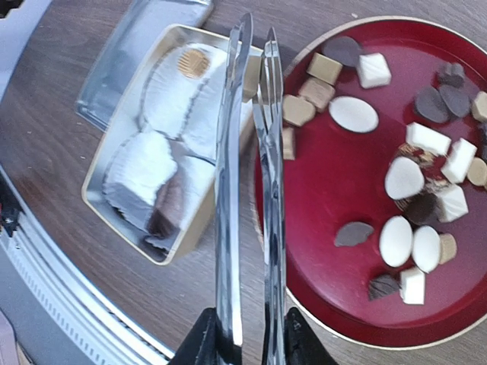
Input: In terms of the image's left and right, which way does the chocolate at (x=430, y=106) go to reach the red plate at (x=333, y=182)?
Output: left
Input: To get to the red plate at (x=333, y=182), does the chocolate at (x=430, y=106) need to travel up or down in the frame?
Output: down
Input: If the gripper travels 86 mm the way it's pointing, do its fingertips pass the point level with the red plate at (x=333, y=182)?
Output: No.
